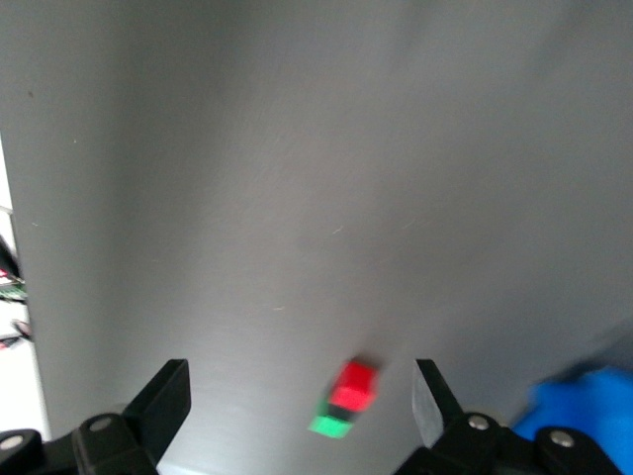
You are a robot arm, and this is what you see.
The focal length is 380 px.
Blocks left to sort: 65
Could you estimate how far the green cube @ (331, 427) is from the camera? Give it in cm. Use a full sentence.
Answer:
In this image, the depth of the green cube @ (331, 427) is roughly 45.3 cm.
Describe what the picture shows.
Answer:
A blurry view from a gripper shows a red block and a green block close together on a grey surface, with a blue object at the right edge and some wires at the left.
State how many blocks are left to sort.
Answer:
65 blocks
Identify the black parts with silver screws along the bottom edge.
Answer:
Gripper fingers
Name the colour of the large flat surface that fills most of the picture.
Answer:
Grey
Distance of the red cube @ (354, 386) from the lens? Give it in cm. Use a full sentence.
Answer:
The photo places the red cube @ (354, 386) at a depth of 41.2 cm.
